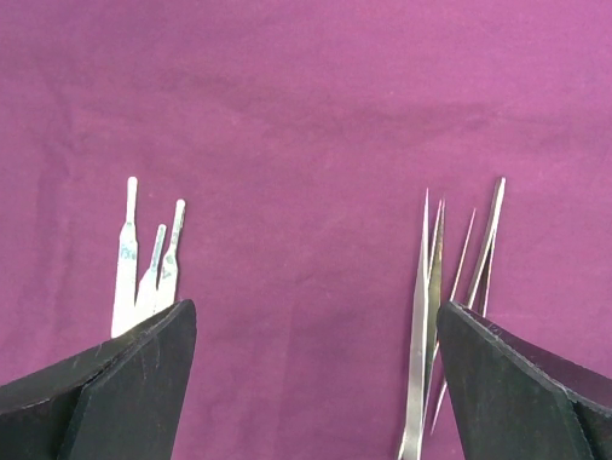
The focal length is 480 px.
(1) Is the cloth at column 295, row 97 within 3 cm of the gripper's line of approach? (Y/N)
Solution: Y
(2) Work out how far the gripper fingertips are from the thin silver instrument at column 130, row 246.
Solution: Approximately 13.6 cm
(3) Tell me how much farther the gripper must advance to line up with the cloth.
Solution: Approximately 13.2 cm
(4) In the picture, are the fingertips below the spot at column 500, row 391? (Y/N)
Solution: N
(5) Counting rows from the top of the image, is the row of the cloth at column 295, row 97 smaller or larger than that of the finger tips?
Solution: Smaller
